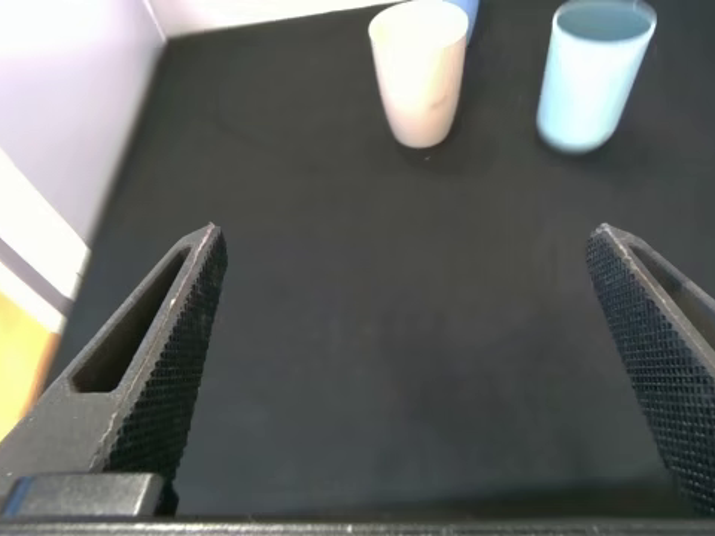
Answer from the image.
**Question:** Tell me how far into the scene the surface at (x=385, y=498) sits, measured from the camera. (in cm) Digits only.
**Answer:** 27

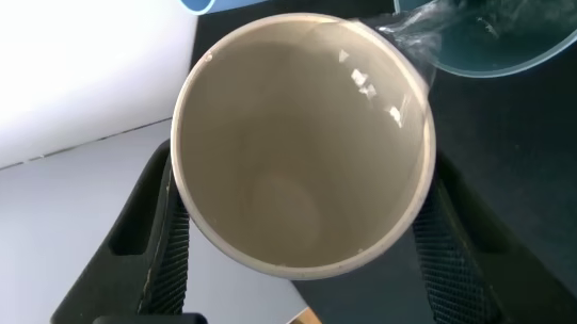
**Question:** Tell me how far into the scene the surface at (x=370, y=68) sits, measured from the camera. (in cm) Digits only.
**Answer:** 11

